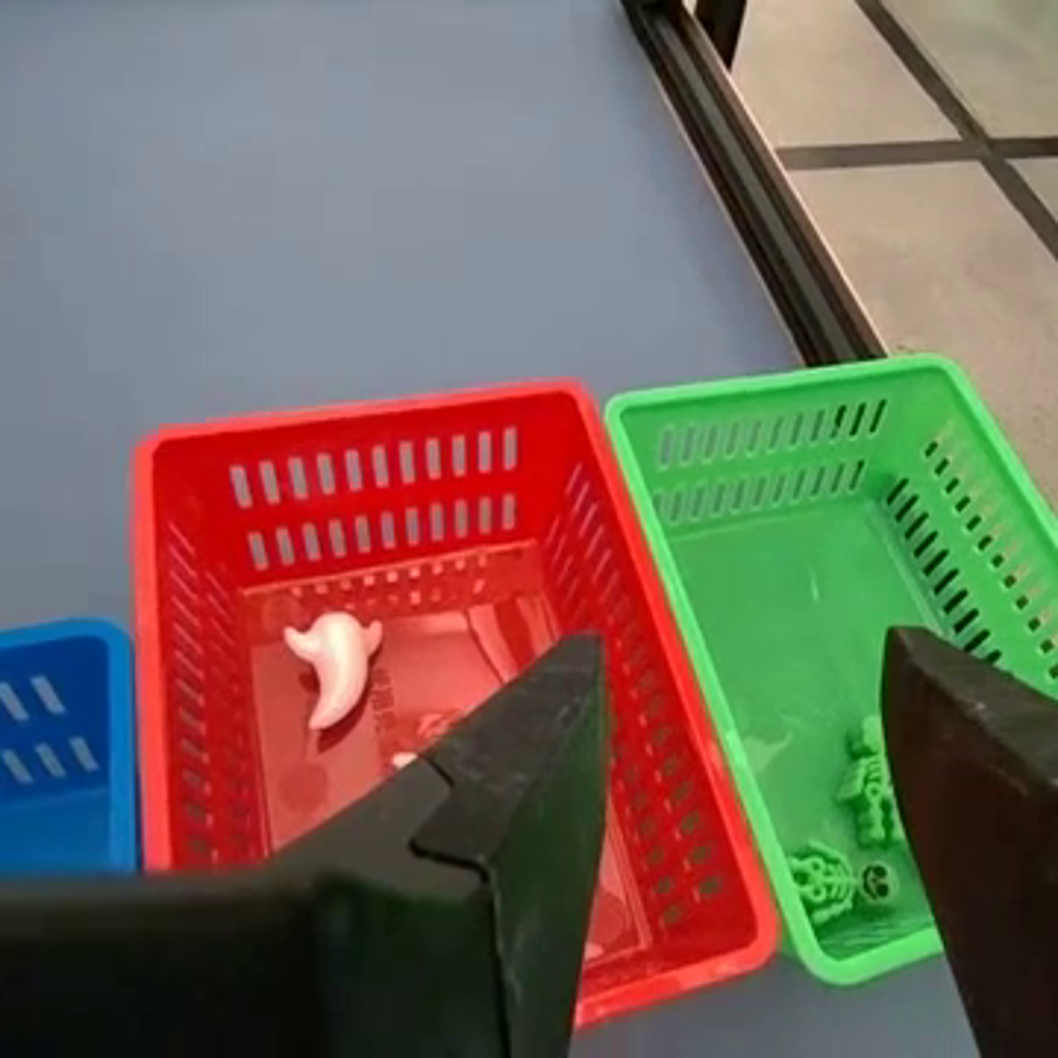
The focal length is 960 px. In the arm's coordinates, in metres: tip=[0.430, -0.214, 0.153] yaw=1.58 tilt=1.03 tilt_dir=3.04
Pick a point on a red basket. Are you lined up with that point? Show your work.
Red basket: at (427, 512)
Spot straight below the gripper: (581, 991)
Error right in the image: about -0.052 m
Error up in the image: about 0.118 m
Image right, in the arm's axes = (cos(yaw), sin(yaw)) = (cos(1.58), sin(1.58)) = (-0.009, 1.000)
Image up, in the arm's axes = (-sin(yaw), cos(yaw)) = (-1.000, -0.009)
Move = error right * image right + error up * image up = -0.052 * (-0.009, 1.000) + 0.118 * (-1.000, -0.009) = (-0.118, -0.053) m
New position = tip + move = (0.430, -0.214) + (-0.118, -0.053) = (0.312, -0.267) m
Length of the move = sqrt((-0.118)^2 + (-0.053)^2) = 0.129 m
Lined up (within 0.02 m)? 0.129 >= 0.02, so no
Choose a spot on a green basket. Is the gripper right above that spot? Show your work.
Green basket: at (844, 515)
Spot straight below the gripper: (581, 991)
Error right in the image: about 0.080 m
Error up in the image: about 0.147 m
Image right, in the arm's axes = (cos(yaw), sin(yaw)) = (cos(1.58), sin(1.58)) = (-0.009, 1.000)
Image up, in the arm's axes = (-sin(yaw), cos(yaw)) = (-1.000, -0.009)
Move = error right * image right + error up * image up = 0.080 * (-0.009, 1.000) + 0.147 * (-1.000, -0.009) = (-0.148, 0.079) m
New position = tip + move = (0.430, -0.214) + (-0.148, 0.079) = (0.282, -0.135) m
Length of the move = sqrt((-0.148)^2 + 0.079^2) = 0.168 m
Lined up (within 0.02 m)? 0.168 >= 0.02, so no
